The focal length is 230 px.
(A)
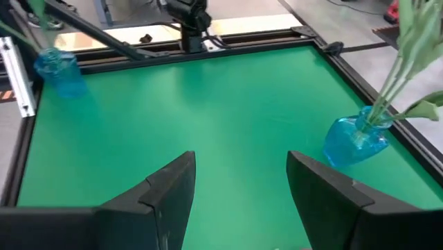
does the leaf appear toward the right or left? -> right
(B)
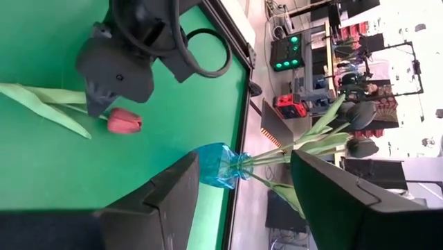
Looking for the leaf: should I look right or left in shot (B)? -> left
